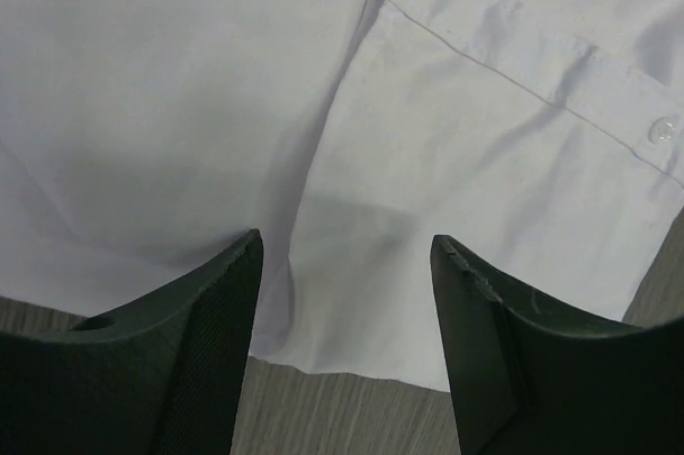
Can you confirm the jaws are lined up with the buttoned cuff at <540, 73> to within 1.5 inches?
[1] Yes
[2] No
2
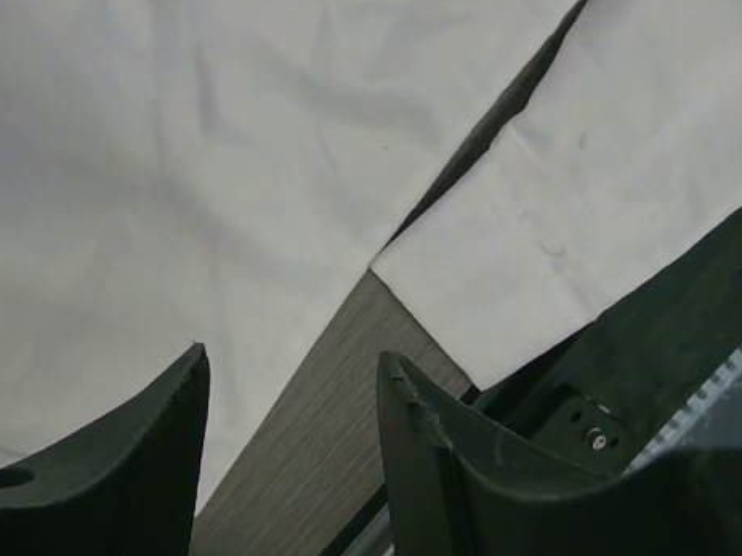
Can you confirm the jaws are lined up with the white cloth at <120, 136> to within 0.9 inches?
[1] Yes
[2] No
2
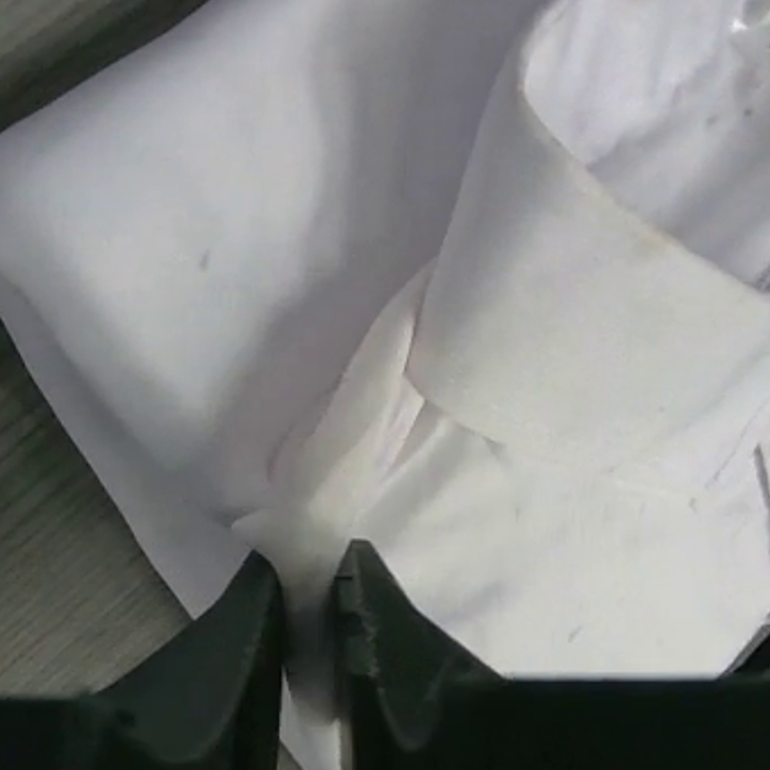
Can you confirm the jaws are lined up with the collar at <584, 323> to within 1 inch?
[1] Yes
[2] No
2
